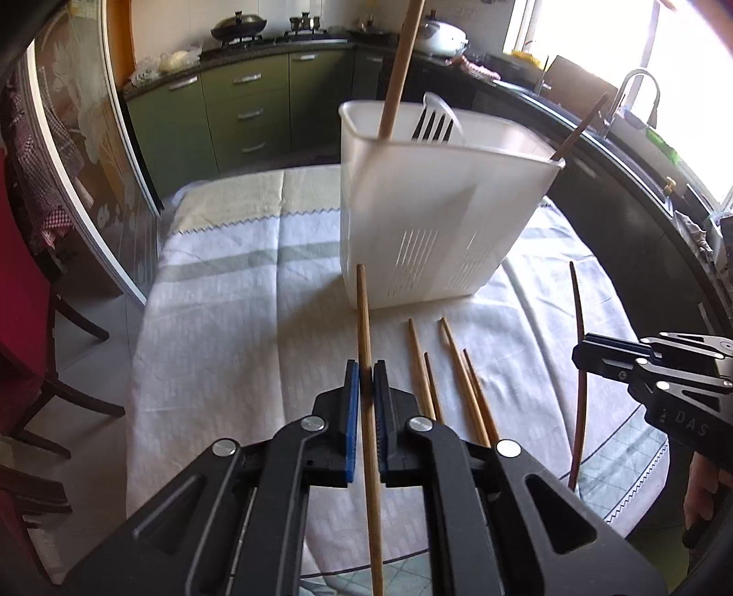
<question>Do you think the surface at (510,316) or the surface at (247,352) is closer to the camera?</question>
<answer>the surface at (247,352)</answer>
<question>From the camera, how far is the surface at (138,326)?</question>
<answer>92.9 cm</answer>
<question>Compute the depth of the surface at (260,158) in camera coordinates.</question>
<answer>147.3 cm</answer>
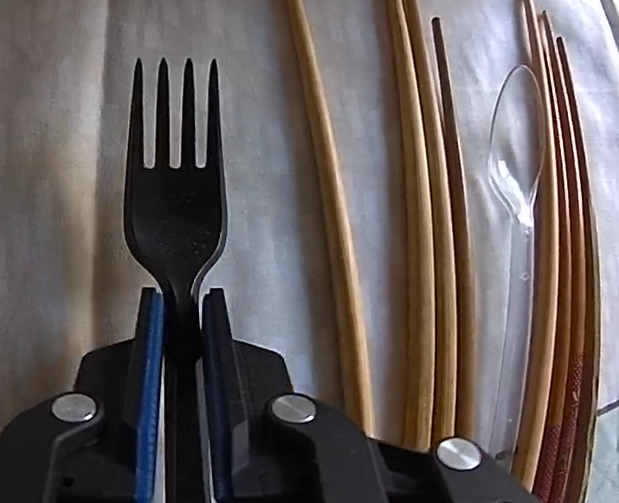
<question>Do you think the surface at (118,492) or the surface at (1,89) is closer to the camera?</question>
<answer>the surface at (118,492)</answer>
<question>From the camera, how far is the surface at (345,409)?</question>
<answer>15.2 cm</answer>
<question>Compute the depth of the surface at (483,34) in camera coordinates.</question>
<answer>19.5 cm</answer>
